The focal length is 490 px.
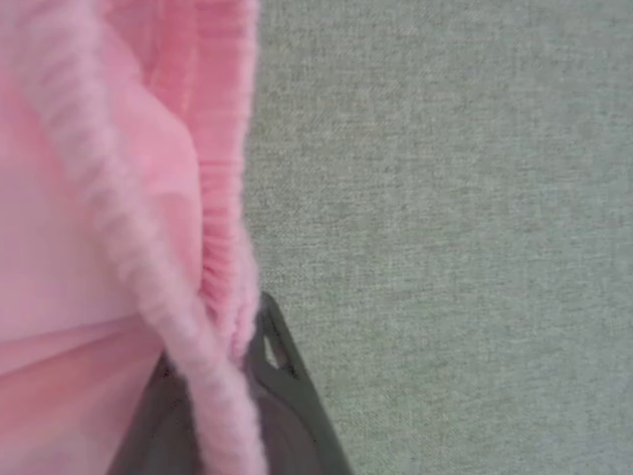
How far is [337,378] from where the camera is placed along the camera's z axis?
13.3 cm

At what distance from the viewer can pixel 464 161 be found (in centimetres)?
14.2

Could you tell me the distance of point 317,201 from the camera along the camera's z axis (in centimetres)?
12.7

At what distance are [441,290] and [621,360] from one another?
2.53 inches

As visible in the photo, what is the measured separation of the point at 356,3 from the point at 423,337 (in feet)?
0.287

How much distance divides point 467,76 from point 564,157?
37 millimetres

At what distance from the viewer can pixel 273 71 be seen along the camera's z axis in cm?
12.0

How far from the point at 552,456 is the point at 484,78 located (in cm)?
11.1

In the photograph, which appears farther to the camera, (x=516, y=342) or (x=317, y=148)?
(x=516, y=342)

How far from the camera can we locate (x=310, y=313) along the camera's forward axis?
128 millimetres

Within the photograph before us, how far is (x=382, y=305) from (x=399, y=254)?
14mm

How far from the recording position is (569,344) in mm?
157

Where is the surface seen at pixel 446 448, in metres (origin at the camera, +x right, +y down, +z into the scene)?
(0.036, 0.059, 0.146)

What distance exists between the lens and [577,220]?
0.510 ft

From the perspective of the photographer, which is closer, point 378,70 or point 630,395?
point 378,70

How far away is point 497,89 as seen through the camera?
144 mm

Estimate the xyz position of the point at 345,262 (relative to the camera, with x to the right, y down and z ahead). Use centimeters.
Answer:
(0.7, 0.7, 13.1)

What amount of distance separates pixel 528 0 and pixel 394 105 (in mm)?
48

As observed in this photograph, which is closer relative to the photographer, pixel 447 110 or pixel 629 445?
pixel 447 110

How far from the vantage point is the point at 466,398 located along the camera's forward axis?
0.147m

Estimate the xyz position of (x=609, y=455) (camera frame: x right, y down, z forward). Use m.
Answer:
(0.088, 0.067, 0.167)
